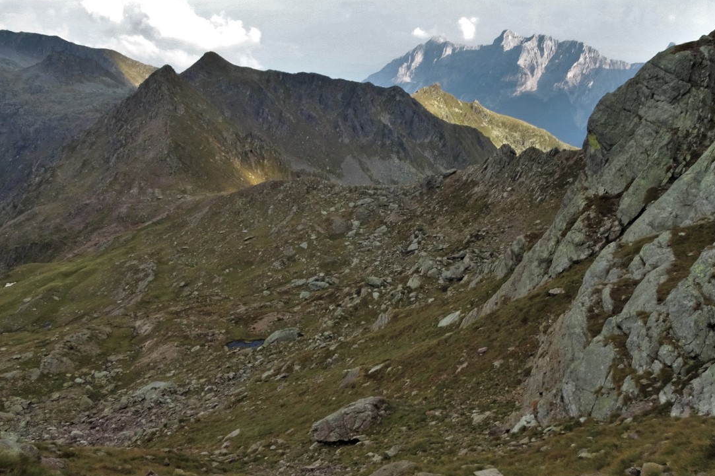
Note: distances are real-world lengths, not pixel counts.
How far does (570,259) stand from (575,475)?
22.8 m

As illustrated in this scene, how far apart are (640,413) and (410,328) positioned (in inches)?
1048

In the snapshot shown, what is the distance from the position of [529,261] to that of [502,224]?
26476mm

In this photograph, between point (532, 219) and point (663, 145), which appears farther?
point (532, 219)

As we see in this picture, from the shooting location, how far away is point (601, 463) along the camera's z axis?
56.3 feet

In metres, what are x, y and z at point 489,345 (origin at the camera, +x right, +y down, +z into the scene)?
(9.73, 7.94, 32.47)

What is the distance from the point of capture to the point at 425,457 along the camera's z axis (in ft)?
76.1

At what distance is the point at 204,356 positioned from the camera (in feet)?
187

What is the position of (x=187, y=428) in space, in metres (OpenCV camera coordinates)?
(-15.32, 17.19, 40.18)

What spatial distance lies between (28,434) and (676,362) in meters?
54.5

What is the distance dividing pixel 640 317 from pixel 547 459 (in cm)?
891

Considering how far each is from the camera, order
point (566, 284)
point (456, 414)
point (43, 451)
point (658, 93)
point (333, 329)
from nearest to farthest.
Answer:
1. point (43, 451)
2. point (456, 414)
3. point (566, 284)
4. point (658, 93)
5. point (333, 329)

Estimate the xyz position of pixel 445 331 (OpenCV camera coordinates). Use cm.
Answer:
(808, 864, 4064)

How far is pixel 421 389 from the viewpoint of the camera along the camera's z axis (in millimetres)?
32098

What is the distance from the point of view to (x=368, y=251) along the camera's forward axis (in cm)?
7893

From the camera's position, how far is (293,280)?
78.2 metres

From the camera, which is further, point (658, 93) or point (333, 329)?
point (333, 329)

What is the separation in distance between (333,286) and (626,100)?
45666mm

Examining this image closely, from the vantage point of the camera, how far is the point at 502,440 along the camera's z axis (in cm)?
2315

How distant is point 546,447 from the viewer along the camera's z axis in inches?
799

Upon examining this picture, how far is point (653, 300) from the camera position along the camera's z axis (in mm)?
22429

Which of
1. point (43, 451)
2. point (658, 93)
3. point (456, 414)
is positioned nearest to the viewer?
point (43, 451)
